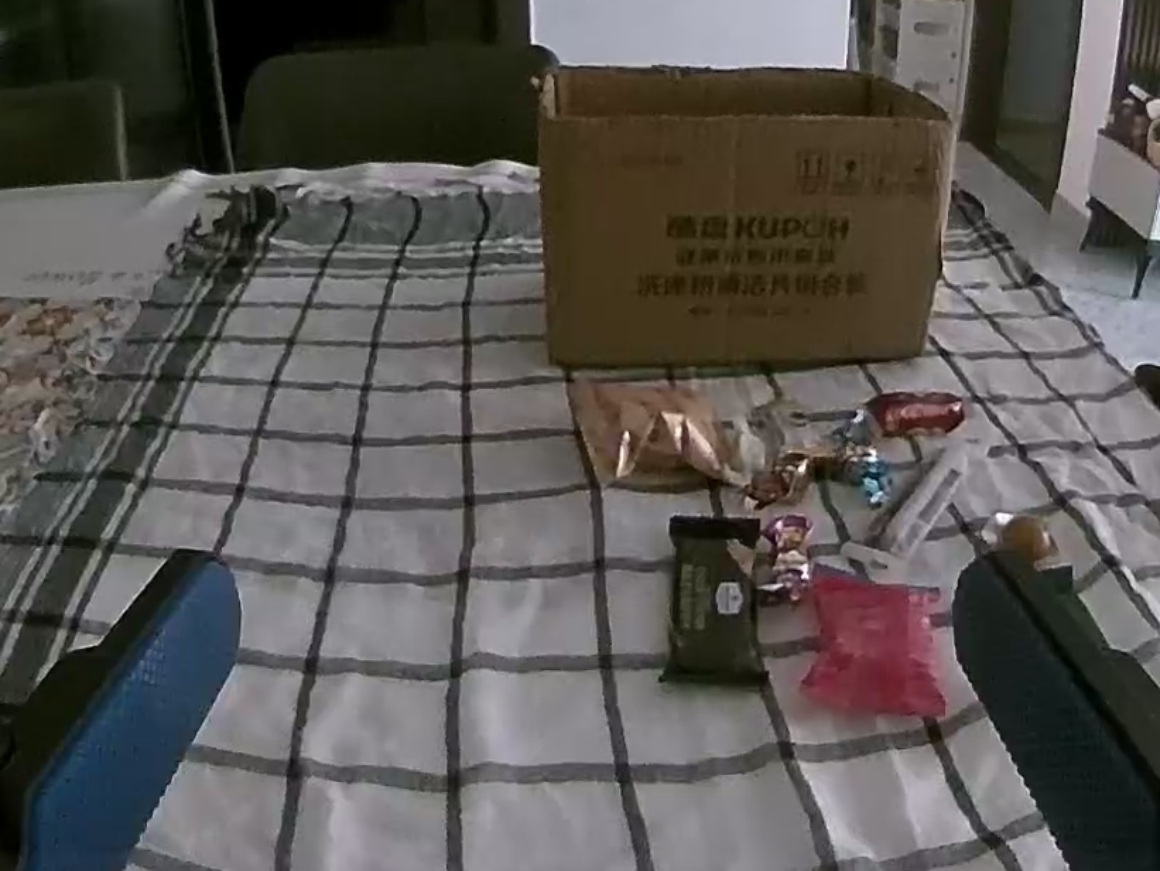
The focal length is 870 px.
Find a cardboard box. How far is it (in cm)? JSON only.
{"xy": [719, 212], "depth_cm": 46.3}
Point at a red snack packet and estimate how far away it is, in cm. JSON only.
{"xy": [876, 641], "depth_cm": 29.9}
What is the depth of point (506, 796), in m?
0.264
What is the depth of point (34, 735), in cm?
6.2
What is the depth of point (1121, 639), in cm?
30.0
